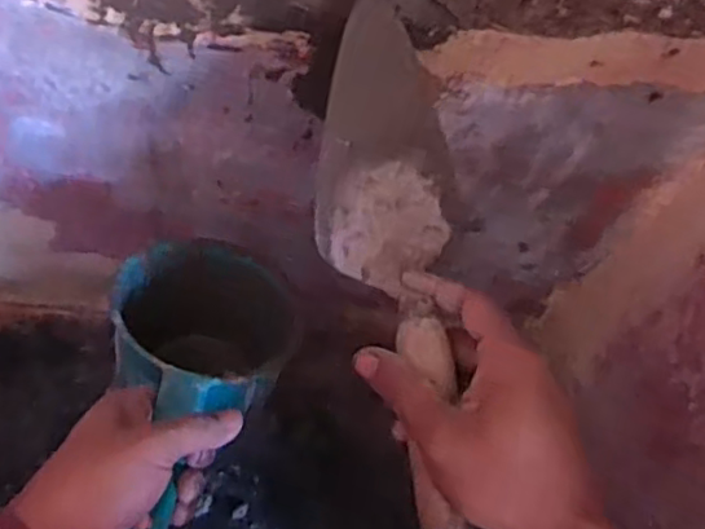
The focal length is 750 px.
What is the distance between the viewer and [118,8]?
45.9 cm

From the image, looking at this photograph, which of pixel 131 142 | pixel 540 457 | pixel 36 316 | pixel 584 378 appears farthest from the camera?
pixel 36 316

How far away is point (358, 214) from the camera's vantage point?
0.449m

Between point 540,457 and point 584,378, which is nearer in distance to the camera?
point 540,457

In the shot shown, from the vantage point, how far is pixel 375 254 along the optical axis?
0.459 m

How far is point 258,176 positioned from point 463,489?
1.128ft

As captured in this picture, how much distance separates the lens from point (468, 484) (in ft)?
1.261

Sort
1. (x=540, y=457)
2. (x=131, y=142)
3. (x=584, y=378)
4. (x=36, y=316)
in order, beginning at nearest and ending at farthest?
(x=540, y=457) → (x=131, y=142) → (x=584, y=378) → (x=36, y=316)

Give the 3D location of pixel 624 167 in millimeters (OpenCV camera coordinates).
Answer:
(207, -76, 626)

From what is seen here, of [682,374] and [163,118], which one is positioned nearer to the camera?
[163,118]

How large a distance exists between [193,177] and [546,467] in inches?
15.25

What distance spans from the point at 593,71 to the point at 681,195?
0.563 feet

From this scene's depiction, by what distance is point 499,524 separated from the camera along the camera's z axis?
379 mm

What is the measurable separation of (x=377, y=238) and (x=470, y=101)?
0.151 metres

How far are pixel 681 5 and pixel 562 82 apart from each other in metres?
0.079

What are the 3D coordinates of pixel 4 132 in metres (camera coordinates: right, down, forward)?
(-0.284, -0.108, 0.577)

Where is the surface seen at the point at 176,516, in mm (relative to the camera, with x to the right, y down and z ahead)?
(-99, 140, 412)

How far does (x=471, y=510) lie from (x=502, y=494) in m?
0.018

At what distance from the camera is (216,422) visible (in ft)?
1.413

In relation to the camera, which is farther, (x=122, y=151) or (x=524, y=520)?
(x=122, y=151)

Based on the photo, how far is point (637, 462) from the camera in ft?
2.248

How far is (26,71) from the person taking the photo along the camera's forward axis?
51.4 cm

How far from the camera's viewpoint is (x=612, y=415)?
0.724 m
